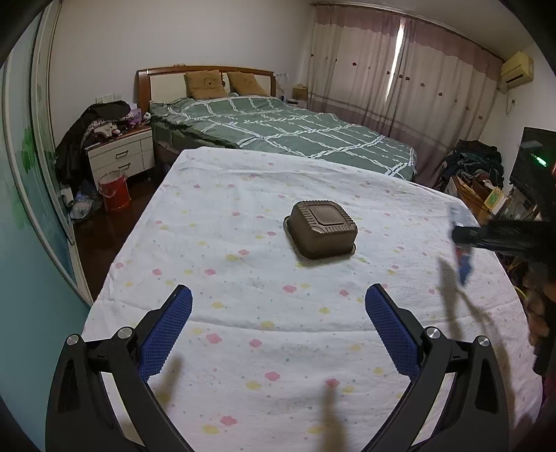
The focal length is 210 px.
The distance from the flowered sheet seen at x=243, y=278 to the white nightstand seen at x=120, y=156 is one thousand seven hundred fifteen millimetres.
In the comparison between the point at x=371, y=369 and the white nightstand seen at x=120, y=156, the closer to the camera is the point at x=371, y=369.
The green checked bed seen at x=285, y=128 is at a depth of one thousand three hundred sixty-seven millimetres.
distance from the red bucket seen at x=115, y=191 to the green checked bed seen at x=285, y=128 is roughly one thousand two hundred ninety-three millimetres
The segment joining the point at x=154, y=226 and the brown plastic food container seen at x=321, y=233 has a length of one hundred seventy-seven millimetres.
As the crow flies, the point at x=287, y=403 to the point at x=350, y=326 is eighty millimetres.
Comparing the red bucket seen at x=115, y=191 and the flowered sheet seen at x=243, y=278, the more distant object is the red bucket.
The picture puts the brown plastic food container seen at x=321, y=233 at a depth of one hundred ninety-six millimetres.
